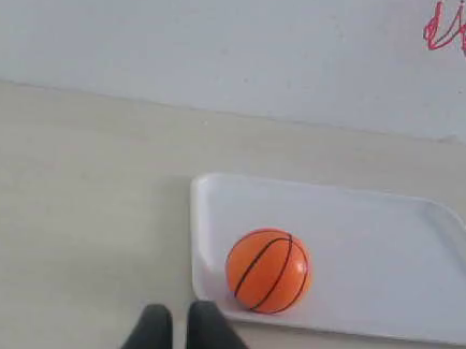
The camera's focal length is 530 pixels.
Question: Grasp planning: width of the orange ball (cm)?
Answer: 5.7

Question: Checking: how far is the white tray from my camera right now (cm)?
Answer: 45.0

